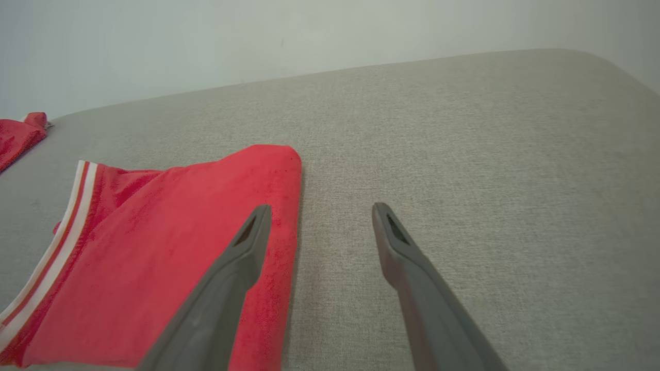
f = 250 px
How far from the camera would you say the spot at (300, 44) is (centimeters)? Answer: Roughly 52.0 centimeters
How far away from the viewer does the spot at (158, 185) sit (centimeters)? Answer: Roughly 21.7 centimeters
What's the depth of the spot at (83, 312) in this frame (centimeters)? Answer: Roughly 16.0 centimeters
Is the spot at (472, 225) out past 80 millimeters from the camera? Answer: Yes
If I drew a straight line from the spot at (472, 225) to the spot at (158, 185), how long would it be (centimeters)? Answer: Roughly 25.6 centimeters
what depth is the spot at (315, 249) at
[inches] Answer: Roughly 7.4 inches
